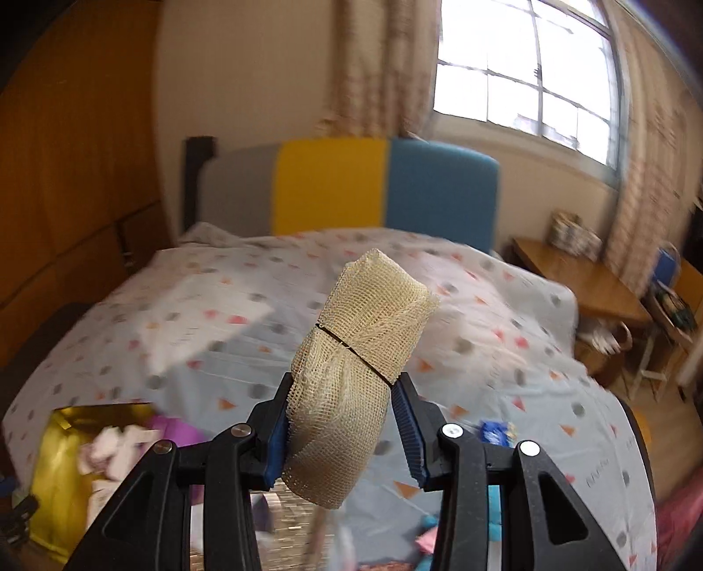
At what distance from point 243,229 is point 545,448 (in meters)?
1.08

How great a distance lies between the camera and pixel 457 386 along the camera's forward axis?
0.36 m

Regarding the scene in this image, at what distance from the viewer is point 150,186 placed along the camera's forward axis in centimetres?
109.9

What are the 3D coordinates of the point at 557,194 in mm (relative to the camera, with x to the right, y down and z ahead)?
(953, -502, 854)

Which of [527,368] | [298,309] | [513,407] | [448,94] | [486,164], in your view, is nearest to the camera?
[513,407]

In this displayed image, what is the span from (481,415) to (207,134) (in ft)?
4.89

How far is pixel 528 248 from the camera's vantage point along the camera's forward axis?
2.909 ft

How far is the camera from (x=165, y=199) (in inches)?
48.83

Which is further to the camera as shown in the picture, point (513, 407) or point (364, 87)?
point (364, 87)

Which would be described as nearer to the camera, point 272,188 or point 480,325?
point 480,325

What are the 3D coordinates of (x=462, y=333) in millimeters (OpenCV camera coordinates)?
(200, 45, 428)

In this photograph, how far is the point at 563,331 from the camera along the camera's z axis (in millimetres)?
535

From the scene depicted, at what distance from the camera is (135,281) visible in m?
0.72

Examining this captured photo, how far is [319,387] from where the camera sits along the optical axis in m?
0.09

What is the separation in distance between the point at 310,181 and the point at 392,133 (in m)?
0.36

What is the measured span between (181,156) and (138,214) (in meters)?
0.38

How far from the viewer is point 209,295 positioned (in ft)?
1.84

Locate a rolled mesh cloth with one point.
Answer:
(358, 347)
